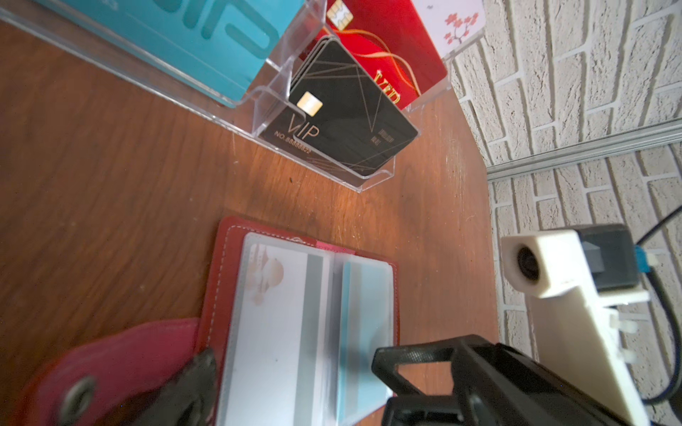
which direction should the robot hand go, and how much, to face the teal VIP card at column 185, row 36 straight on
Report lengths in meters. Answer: Left by 0.054 m and up by 0.106 m.
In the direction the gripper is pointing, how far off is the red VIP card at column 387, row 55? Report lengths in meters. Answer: 0.098 m.
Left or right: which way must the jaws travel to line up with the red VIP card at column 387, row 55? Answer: Right.
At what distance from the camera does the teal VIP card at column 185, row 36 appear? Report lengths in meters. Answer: 0.089 m.
